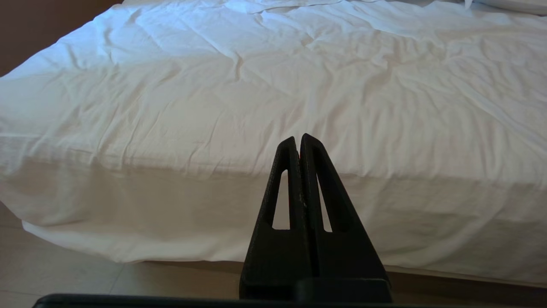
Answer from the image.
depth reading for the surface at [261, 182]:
16.6 inches
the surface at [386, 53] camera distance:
23.3 inches
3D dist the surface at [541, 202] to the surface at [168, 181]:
21.2 inches
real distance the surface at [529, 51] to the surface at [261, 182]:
24.3 inches
